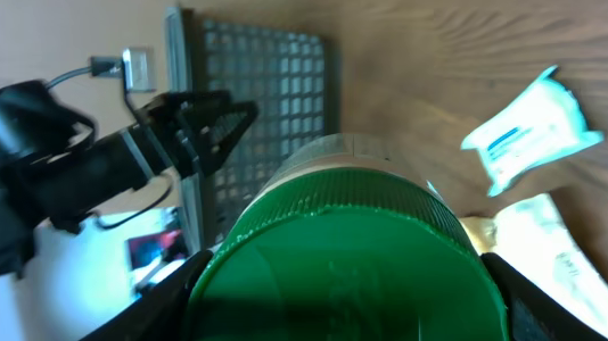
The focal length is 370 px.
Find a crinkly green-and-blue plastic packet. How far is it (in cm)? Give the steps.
Location: (536, 132)
Opposite edges: (480, 157), (576, 103)
Size in the image = √((576 - 480)² + (157 - 103)²) = 110 px
Physical size ≈ 10.6 cm
Distance = focal length × physical size / size in the image = 370 × 10.6 / 110 = 35.7 cm
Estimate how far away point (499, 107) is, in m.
0.397
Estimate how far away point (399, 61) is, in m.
0.542
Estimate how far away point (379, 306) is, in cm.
7.4
